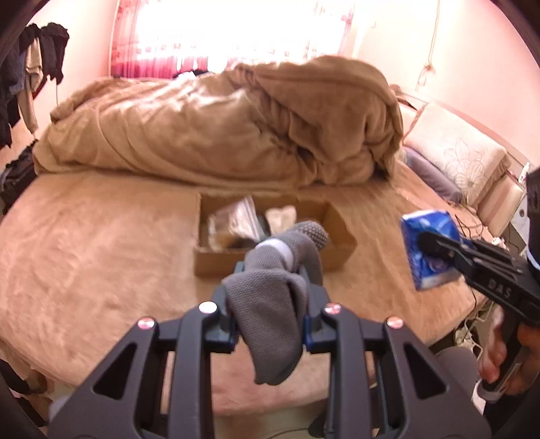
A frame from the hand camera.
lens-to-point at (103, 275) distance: 9.4 inches
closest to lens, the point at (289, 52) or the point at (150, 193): the point at (150, 193)
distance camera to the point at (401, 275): 14.5 inches
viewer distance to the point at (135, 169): 17.1 inches
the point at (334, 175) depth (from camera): 22.9 inches
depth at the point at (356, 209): 20.7 inches
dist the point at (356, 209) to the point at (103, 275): 23.0 inches
